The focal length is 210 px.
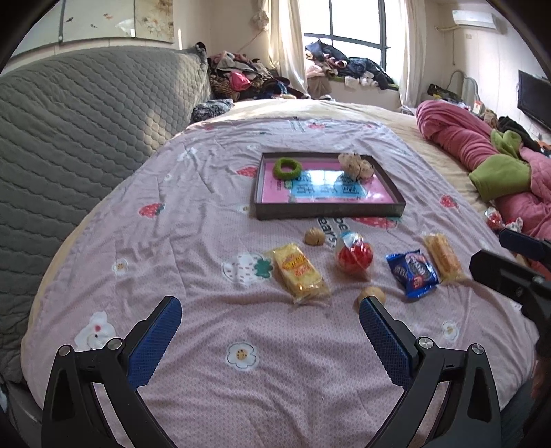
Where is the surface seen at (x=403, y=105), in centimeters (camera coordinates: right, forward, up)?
(179.2, 208.9, 179.3)

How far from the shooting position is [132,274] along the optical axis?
0.952 ft

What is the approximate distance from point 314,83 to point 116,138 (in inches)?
98.43

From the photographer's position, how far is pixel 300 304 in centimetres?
25.6

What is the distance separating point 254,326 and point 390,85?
11.021ft

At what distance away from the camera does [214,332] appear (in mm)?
226

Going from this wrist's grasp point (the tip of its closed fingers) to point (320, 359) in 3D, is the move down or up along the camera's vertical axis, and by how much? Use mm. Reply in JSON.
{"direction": "down", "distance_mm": 97}

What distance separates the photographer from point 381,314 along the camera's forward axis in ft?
0.289

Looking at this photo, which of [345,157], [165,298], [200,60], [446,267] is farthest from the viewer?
[200,60]

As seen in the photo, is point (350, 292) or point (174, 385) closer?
point (174, 385)

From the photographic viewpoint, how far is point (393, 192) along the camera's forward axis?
1.367ft

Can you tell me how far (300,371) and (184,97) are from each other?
139.3 cm

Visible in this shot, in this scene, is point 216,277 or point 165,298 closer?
point 165,298

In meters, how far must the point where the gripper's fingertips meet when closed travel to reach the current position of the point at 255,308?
0.137

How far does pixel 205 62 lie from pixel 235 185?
152.0 centimetres

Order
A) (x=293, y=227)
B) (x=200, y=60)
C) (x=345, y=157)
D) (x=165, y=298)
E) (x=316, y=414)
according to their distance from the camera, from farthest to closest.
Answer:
1. (x=200, y=60)
2. (x=345, y=157)
3. (x=293, y=227)
4. (x=316, y=414)
5. (x=165, y=298)

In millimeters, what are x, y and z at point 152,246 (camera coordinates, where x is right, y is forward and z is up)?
(-213, 336, -18)

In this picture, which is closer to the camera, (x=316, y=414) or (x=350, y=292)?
(x=316, y=414)

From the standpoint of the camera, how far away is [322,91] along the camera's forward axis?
88.06 inches

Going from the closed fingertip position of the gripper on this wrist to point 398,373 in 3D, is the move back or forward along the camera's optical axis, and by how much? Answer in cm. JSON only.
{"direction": "back", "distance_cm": 7.0}

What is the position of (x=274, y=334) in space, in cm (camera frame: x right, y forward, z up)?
(0.3, 22.4, -11.1)

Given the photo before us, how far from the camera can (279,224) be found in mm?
382

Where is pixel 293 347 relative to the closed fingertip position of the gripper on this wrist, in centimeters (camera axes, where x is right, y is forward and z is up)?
(2.3, 7.9, -8.7)

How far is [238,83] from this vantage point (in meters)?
1.443

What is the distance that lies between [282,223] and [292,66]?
8.159 feet

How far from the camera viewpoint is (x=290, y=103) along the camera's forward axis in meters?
1.316

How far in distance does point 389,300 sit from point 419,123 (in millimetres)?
1061
